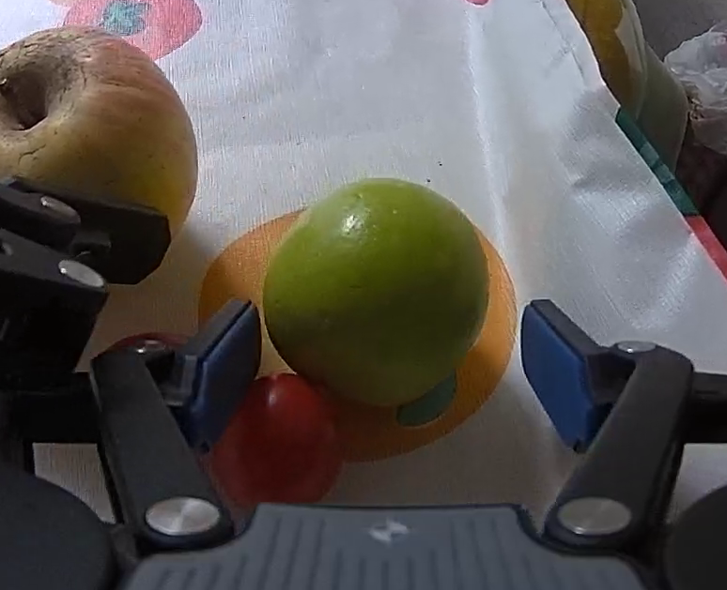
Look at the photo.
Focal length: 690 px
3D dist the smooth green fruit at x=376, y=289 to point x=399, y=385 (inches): 0.9
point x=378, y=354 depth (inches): 5.2
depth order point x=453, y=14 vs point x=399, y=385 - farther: point x=453, y=14
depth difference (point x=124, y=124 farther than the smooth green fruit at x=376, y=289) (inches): 1.0
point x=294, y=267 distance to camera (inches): 5.4
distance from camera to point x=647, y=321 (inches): 5.7
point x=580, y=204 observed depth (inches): 6.4
